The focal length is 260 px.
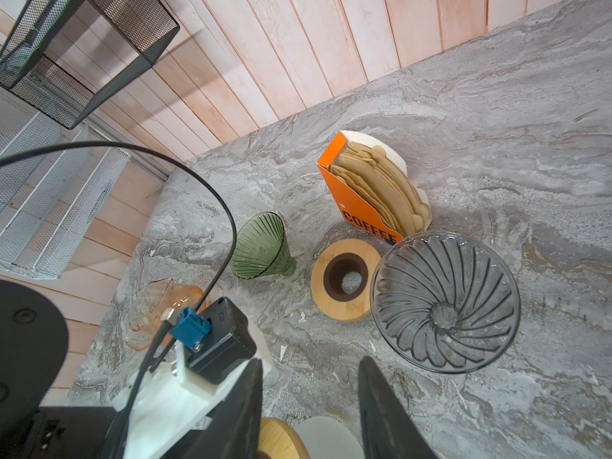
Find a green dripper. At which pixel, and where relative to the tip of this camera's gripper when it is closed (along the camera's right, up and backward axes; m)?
[262,251], offset (-0.068, 0.018, -0.302)

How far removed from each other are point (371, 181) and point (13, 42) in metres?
0.642

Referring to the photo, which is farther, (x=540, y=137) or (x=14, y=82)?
(x=14, y=82)

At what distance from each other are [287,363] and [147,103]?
2.246ft

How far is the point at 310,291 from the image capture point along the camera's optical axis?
37.2 centimetres

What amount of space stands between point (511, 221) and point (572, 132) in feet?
0.406

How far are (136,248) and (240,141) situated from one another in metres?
0.401

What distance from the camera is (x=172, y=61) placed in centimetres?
55.9

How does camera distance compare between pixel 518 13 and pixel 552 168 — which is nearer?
pixel 552 168

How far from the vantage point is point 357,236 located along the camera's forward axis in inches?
14.58

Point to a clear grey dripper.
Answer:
[445, 302]

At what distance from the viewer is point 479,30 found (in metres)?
0.416

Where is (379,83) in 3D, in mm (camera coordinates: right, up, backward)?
(145, 269, -499)

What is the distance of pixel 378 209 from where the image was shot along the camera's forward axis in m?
0.290

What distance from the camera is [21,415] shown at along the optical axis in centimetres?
8.5

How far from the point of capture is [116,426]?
0.143 meters

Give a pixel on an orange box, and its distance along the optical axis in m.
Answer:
[357, 203], 0.302 m

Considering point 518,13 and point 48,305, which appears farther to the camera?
point 518,13

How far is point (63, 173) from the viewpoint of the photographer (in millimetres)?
615

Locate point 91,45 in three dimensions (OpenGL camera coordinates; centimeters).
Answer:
(-46.4, 37.4, -55.5)
